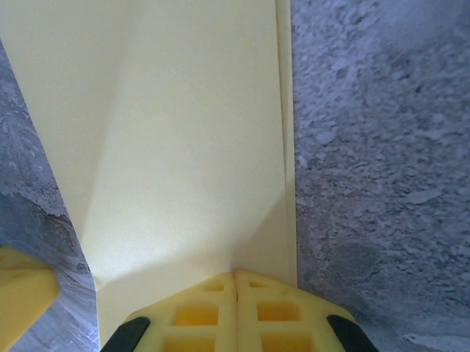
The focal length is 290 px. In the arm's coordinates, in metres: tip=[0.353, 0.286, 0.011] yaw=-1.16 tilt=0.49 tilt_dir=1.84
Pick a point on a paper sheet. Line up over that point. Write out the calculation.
Paper sheet: at (152, 97)
Spot straight below the gripper: (239, 284)
Gap right in the picture ≈ -0.026 m
Gap up in the picture ≈ 0.059 m
Picture right, in the arm's axes = (cos(yaw), sin(yaw)) = (cos(-1.16), sin(-1.16)) = (0.399, -0.917)
Picture up, in the arm's axes = (-sin(yaw), cos(yaw)) = (0.917, 0.399)
Move = gap right · picture right + gap up · picture up = -0.026 · (0.399, -0.917) + 0.059 · (0.917, 0.399) = (0.044, 0.047) m
New position = tip + move = (0.353, 0.286) + (0.044, 0.047) = (0.397, 0.333) m
Distance to move = √(0.044² + 0.047²) = 0.064 m
Lined up before the move (within 0.02 m)? 0.064 ≥ 0.02, so no
